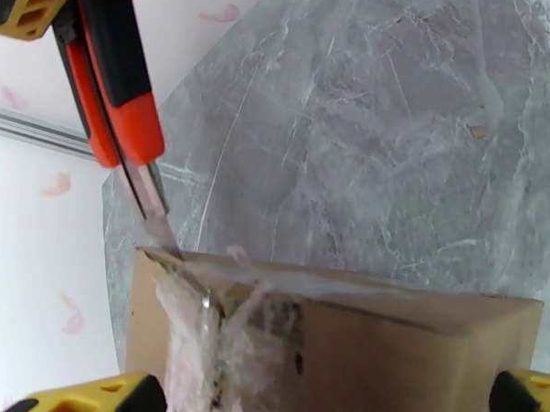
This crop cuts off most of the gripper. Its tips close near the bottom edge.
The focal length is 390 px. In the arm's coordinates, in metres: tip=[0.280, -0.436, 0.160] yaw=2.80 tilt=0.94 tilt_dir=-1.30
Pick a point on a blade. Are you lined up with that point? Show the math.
Blade: at (159, 219)
Where the gripper would land if lowered straight down: (488, 339)
Error right in the image ≈ -0.054 m
Error up in the image ≈ 0.050 m
Image right, in the arm's axes = (cos(yaw), sin(yaw)) = (cos(2.80), sin(2.80)) = (-0.942, 0.335)
Image up, in the arm's axes = (-sin(yaw), cos(yaw)) = (-0.335, -0.942)
Move = error right × image right + error up × image up = -0.054 × (-0.942, 0.335) + 0.050 × (-0.335, -0.942) = (0.034, -0.065) m
Goal = tip + move = (0.280, -0.436) + (0.034, -0.065) = (0.314, -0.501) m
Distance to move = √(0.034² + (-0.065)²) = 0.073 m
Lined up (within 0.02 m)? 0.073 ≥ 0.02, so no
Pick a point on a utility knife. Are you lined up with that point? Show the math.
Utility knife: at (120, 87)
Where the gripper would land if lowered straight down: (488, 339)
Error right in the image ≈ -0.032 m
Error up in the image ≈ 0.078 m
Image right, in the arm's axes = (cos(yaw), sin(yaw)) = (cos(2.80), sin(2.80)) = (-0.942, 0.335)
Image up, in the arm's axes = (-sin(yaw), cos(yaw)) = (-0.335, -0.942)
Move = error right × image right + error up × image up = -0.032 × (-0.942, 0.335) + 0.078 × (-0.335, -0.942) = (0.004, -0.084) m
Goal = tip + move = (0.280, -0.436) + (0.004, -0.084) = (0.284, -0.520) m
Distance to move = √(0.004² + (-0.084)²) = 0.084 m
Lined up (within 0.02 m)? 0.084 ≥ 0.02, so no
